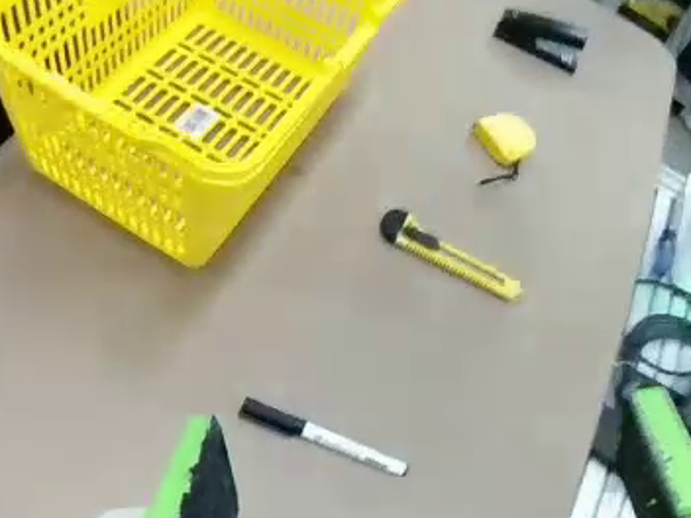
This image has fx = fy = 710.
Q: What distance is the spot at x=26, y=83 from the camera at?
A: In camera coordinates, the spot at x=26, y=83 has a depth of 447 millimeters.
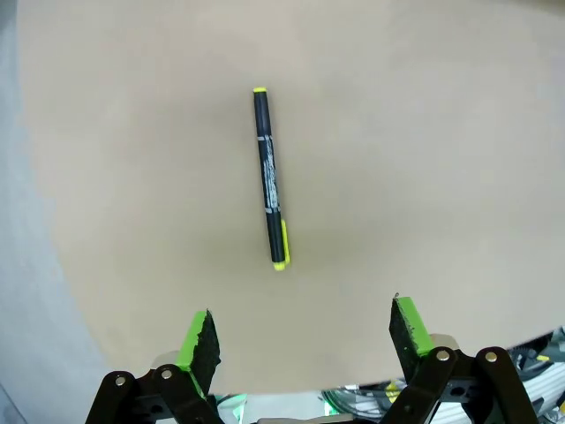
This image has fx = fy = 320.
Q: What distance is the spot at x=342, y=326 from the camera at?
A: In camera coordinates, the spot at x=342, y=326 has a depth of 270 millimeters.
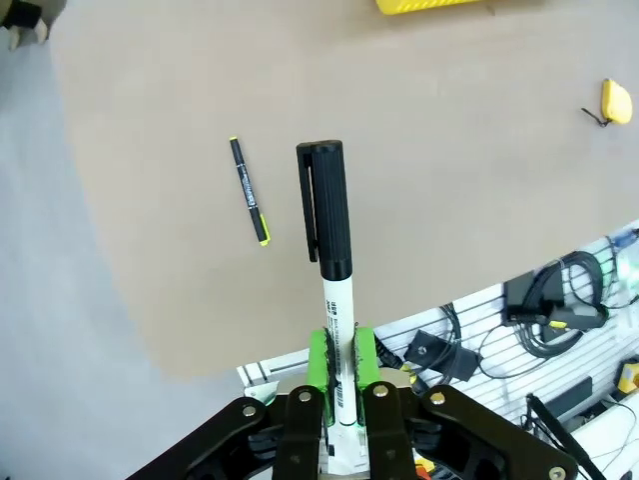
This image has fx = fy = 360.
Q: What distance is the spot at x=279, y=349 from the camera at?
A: In camera coordinates, the spot at x=279, y=349 has a depth of 469 millimeters.
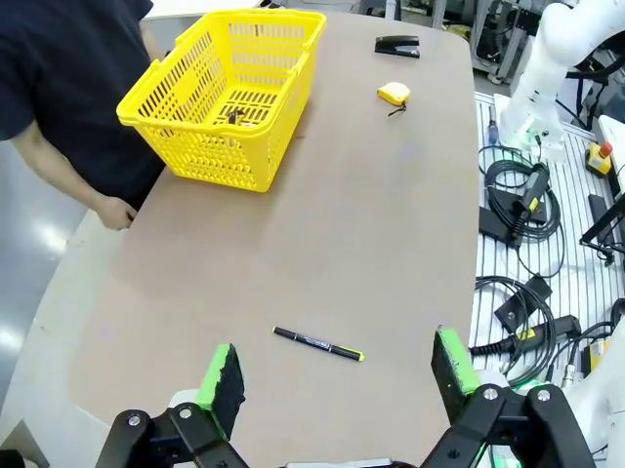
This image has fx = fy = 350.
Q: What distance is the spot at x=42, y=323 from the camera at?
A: In camera coordinates, the spot at x=42, y=323 has a depth of 1397 millimeters.
